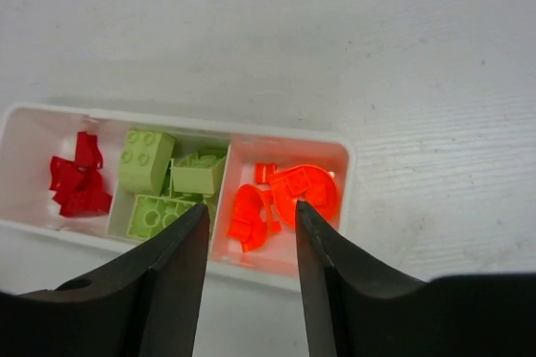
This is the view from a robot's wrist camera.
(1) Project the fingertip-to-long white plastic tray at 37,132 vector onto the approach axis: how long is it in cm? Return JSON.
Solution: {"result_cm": 15.5}
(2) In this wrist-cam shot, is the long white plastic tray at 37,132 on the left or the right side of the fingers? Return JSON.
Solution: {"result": "left"}
